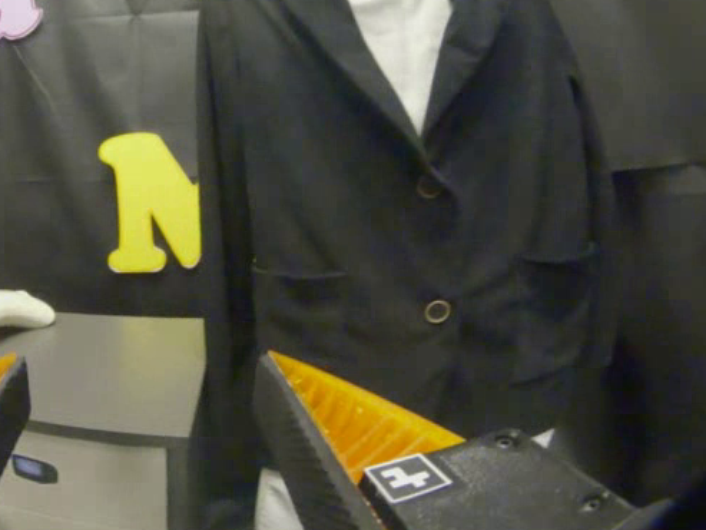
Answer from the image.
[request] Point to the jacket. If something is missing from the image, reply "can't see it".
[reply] (385, 231)
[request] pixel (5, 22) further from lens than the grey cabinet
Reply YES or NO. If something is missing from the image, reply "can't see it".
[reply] YES
